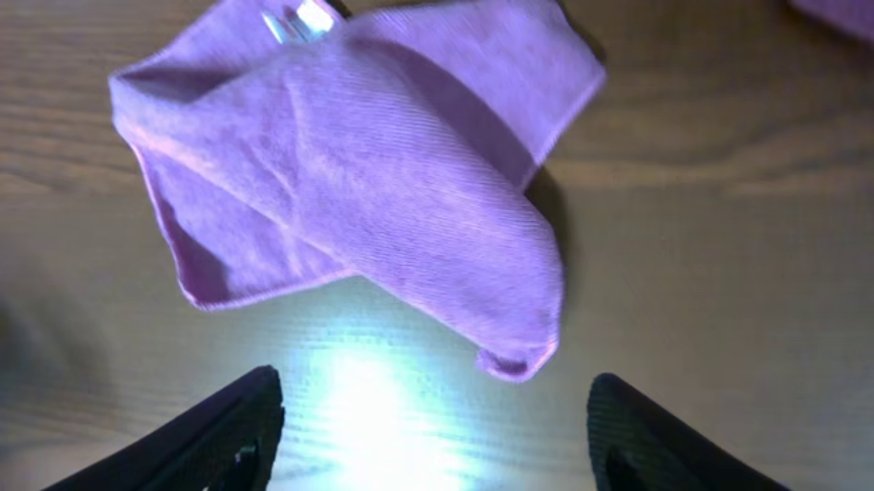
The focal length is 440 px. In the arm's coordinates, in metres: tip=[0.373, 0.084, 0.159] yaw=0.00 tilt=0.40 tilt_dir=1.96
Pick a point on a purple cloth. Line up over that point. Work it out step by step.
Purple cloth: pixel (342, 152)
Going straight down, the gripper lands at: (476, 295)
Offset right in the picture ≈ -0.071 m
Offset up in the picture ≈ 0.074 m
Picture right, in the arm's axes = (cos(yaw), sin(yaw)) = (cos(0.00), sin(0.00)) = (1.000, 0.000)
Picture up, in the arm's axes = (-sin(yaw), cos(yaw)) = (0.000, 1.000)
Move = offset right * picture right + offset up * picture up = -0.071 * (1.000, 0.000) + 0.074 * (0.000, 1.000) = (-0.071, 0.074) m
Target = tip + move = (0.373, 0.084) + (-0.071, 0.074) = (0.302, 0.158) m
Length of the move = sqrt((-0.071)^2 + 0.074^2) = 0.103 m
Lined up before moving (within 0.02 m)? 0.103 >= 0.02, so no
